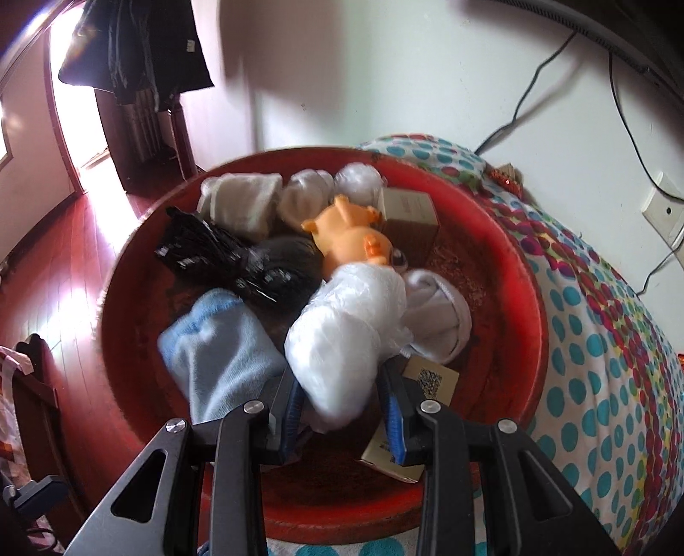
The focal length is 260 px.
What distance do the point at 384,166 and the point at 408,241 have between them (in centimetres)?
12.7

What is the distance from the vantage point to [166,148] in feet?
5.438

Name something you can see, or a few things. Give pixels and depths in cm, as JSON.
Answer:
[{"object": "flat printed carton", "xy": [443, 383], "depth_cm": 12.2}, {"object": "red bowl", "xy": [518, 282], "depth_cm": 17.5}]

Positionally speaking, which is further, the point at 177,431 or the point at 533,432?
the point at 533,432

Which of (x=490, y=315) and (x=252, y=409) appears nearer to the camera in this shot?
(x=252, y=409)

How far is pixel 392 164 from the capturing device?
0.261 m

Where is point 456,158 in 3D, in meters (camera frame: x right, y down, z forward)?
(0.168, -0.191, 0.322)

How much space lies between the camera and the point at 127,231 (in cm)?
112.0

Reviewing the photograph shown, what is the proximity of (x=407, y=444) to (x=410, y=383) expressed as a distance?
1.13 inches

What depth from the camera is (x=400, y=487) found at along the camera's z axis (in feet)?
0.357

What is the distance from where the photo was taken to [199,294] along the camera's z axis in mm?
177

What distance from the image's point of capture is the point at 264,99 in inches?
24.93

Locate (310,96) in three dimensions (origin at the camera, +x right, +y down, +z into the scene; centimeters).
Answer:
(-7.6, -48.3, 52.6)

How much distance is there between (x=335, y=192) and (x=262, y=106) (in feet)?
2.306

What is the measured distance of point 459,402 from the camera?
0.472 ft

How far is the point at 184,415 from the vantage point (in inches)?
4.87

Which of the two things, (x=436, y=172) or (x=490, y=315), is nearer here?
(x=490, y=315)

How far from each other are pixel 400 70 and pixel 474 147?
199 millimetres
